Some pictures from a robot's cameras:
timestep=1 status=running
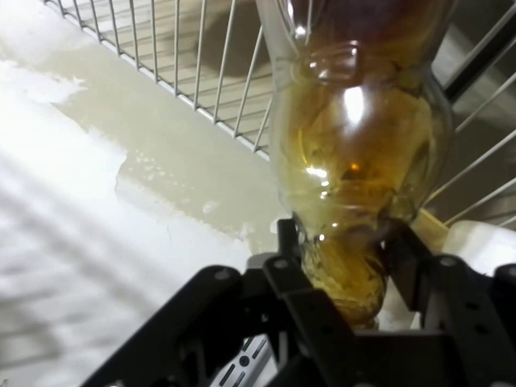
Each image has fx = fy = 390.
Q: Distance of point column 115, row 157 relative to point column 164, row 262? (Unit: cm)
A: 11.9
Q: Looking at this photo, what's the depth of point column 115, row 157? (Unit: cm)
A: 39.9
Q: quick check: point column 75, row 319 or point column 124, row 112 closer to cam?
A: point column 75, row 319
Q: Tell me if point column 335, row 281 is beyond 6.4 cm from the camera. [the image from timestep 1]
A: yep
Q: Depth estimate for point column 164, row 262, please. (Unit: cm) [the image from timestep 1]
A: 36.2
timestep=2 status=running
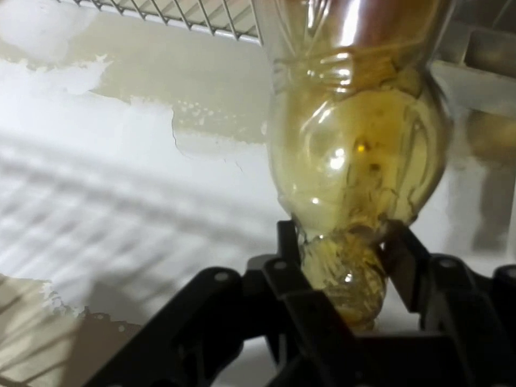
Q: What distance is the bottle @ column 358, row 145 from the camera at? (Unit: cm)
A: 12.3
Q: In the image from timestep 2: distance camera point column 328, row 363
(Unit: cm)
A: 7.5
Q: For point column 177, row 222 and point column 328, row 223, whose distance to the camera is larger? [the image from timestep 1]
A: point column 177, row 222
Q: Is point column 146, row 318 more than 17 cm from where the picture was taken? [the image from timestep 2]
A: yep
